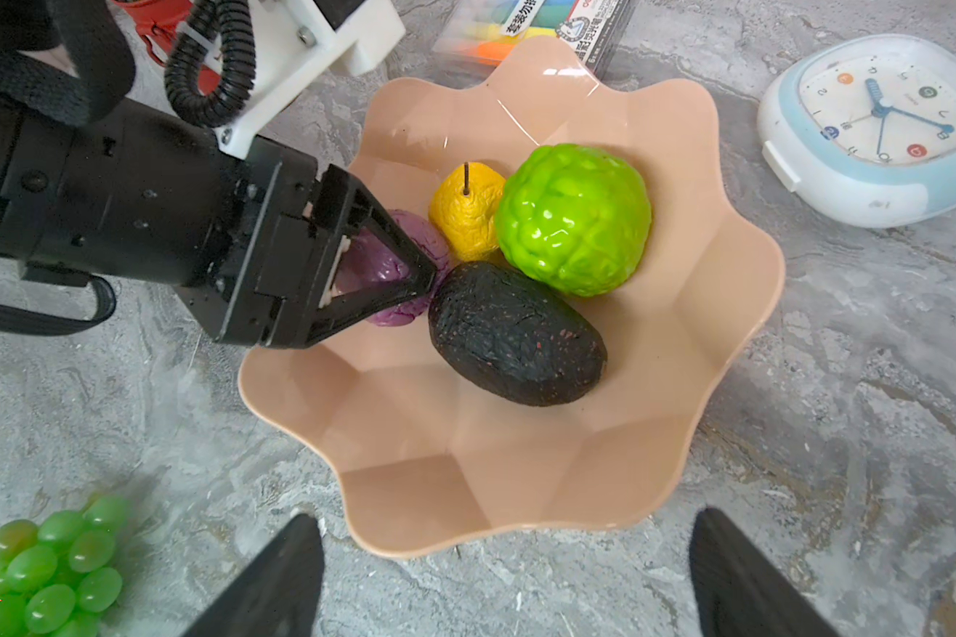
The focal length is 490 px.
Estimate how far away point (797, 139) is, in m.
0.253
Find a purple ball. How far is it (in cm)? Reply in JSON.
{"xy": [371, 266], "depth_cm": 23.4}
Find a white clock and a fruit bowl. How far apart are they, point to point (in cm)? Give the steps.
White clock: at (885, 131), depth ≈ 24.1 cm
Fruit bowl: at (454, 463), depth ≈ 22.1 cm
Difference in the image plane ≈ 25.7 cm
Depth difference = 24.1 - 22.1 = 2.0 cm
Distance = √(difference in the image plane² + depth difference²) = √(25.7² + 2.0²) = 25.8 cm
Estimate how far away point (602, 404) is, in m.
0.223
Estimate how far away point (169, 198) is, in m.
0.158
